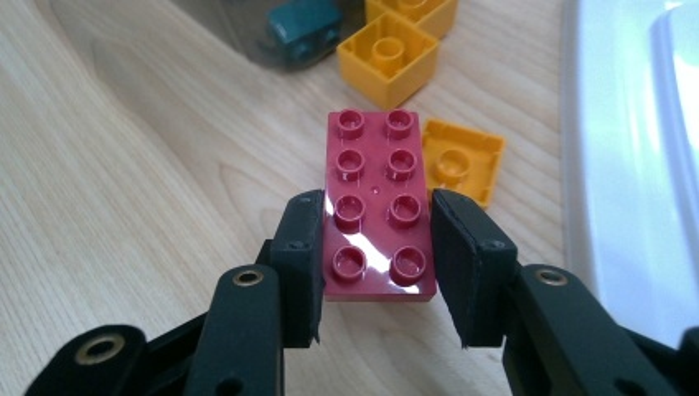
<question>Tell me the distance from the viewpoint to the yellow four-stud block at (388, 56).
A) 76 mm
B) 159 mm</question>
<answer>B</answer>
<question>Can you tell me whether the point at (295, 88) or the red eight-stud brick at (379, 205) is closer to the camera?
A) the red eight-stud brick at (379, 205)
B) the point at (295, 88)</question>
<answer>A</answer>
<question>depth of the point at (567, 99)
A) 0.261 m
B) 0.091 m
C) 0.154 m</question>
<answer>C</answer>
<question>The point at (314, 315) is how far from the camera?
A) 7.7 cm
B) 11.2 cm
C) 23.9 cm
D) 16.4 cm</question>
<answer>A</answer>
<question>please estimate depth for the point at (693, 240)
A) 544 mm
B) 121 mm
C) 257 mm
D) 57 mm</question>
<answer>B</answer>
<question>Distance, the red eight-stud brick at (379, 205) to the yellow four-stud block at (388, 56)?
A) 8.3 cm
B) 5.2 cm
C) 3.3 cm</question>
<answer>A</answer>
